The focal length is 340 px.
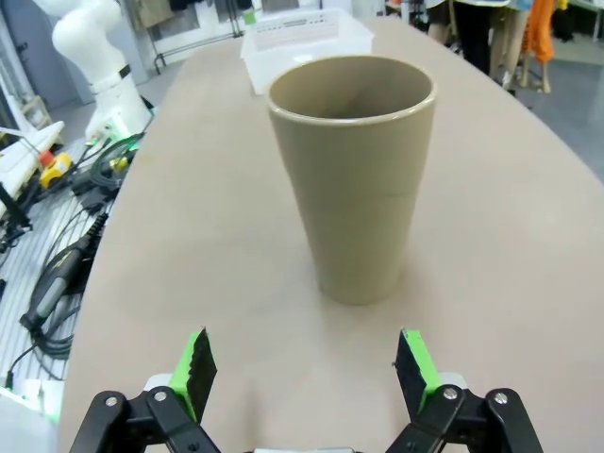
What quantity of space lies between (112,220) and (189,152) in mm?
140

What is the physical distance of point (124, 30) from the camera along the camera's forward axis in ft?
9.121

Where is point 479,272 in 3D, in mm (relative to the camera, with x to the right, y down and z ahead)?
(144, 28, 255)

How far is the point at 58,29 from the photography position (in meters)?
0.499

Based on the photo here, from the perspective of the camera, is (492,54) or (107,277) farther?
(492,54)

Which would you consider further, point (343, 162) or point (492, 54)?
point (492, 54)

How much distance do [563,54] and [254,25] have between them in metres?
4.241

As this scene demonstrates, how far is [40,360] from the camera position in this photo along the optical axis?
1.308ft

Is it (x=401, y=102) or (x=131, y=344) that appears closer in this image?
(x=401, y=102)

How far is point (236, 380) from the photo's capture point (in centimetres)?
22.7

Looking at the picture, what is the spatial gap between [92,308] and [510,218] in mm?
412

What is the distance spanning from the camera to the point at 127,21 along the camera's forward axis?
2725 mm

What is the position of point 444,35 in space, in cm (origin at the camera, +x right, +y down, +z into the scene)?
(96.1, -139.9, 193.3)

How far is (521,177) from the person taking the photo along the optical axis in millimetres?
320

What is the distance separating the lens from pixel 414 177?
0.171 m

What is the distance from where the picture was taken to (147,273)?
1.001ft

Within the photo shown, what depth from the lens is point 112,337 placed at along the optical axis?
10.27 inches

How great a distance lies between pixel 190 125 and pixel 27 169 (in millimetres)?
677

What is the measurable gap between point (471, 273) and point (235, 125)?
0.370 metres

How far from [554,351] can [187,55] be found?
4.267 meters

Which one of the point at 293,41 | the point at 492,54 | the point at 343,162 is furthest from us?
the point at 492,54

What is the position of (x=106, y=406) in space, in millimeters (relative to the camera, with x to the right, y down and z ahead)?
(-58, 49, 80)

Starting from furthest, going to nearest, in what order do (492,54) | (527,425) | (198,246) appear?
(492,54)
(198,246)
(527,425)
